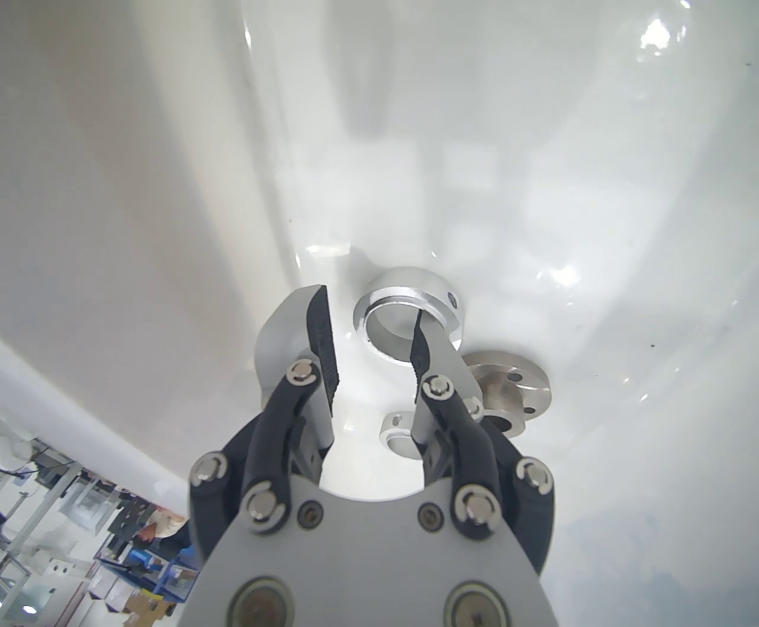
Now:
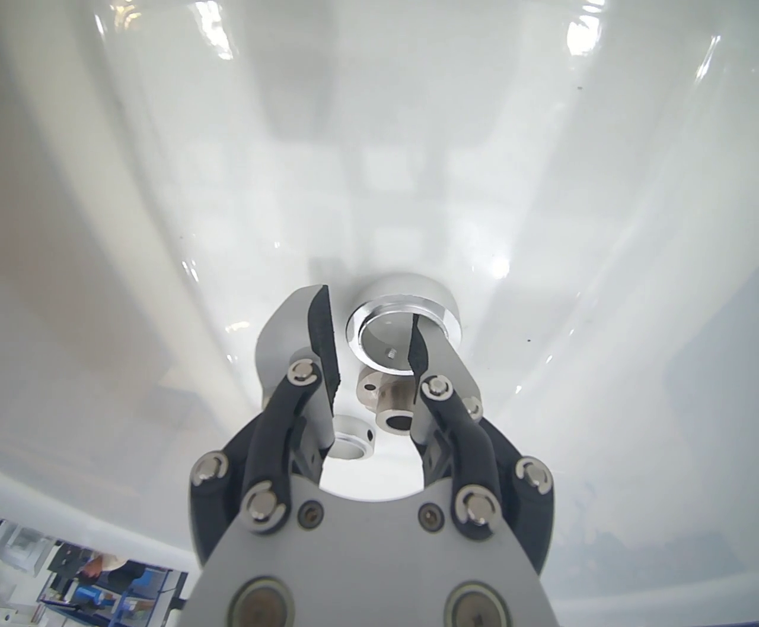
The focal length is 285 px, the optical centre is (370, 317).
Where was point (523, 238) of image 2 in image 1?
[666, 226]
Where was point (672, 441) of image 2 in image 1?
out of view
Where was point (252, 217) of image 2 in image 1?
[362, 200]
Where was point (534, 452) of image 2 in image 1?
[625, 475]
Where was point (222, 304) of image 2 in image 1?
hidden
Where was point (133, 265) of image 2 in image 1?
[237, 248]
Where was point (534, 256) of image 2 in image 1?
[675, 247]
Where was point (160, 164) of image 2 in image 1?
[280, 145]
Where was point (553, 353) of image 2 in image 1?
[675, 362]
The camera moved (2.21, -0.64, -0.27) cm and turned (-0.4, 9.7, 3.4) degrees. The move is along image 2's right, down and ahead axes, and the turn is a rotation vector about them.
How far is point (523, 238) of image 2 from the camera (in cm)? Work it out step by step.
Same point in image 1: (666, 226)
Lens distortion: too large to triangulate
Estimated depth: about 10.0 cm
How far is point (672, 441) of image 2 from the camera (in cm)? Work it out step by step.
Same point in image 1: out of view, so can't triangulate
Estimated depth: about 18.7 cm
